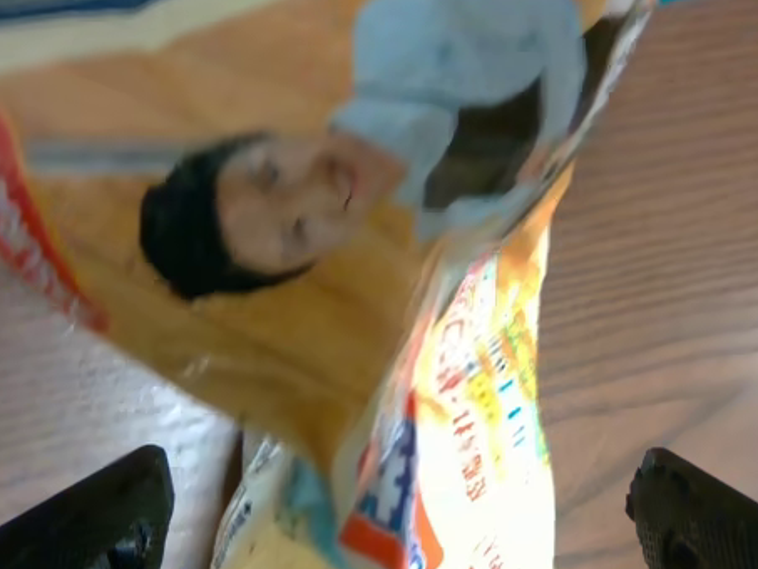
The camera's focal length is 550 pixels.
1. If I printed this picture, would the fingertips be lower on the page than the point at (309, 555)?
no
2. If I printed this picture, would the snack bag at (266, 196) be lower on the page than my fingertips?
no
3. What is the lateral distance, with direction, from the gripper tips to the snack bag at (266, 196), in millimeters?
left 14
